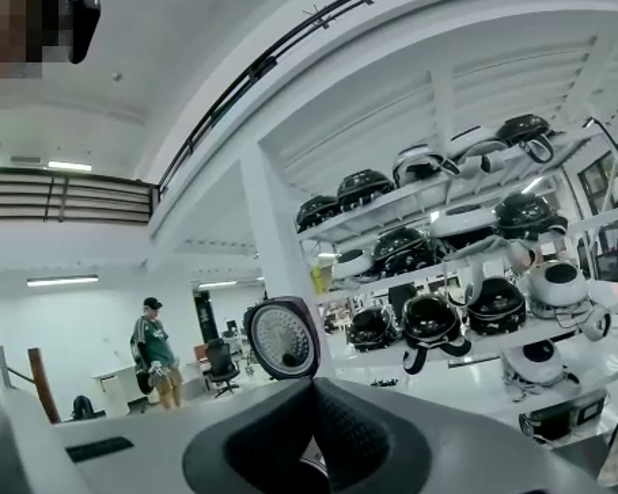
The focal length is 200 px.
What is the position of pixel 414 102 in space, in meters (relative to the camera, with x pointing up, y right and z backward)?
(1.415, 0.985, -1.677)

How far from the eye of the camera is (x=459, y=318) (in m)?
0.982

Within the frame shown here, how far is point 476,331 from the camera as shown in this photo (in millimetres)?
872

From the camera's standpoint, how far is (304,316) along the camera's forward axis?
533 millimetres

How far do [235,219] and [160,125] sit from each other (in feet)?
8.590

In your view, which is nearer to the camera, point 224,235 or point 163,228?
point 163,228

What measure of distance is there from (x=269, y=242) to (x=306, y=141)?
124.0cm

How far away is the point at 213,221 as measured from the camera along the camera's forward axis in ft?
9.929

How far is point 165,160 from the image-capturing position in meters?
4.088

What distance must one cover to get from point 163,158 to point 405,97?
479.7cm

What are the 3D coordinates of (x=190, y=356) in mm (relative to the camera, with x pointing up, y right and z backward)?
(-2274, -2584, -3669)

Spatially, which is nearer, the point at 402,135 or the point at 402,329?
the point at 402,329

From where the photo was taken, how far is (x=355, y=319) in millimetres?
1353

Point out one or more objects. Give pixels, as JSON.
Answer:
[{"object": "person", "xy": [152, 346]}]

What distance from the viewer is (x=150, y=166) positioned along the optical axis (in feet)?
13.356

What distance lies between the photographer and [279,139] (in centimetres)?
152.9

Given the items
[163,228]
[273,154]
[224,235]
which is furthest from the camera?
[224,235]

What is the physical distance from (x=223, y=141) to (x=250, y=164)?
1.591 ft
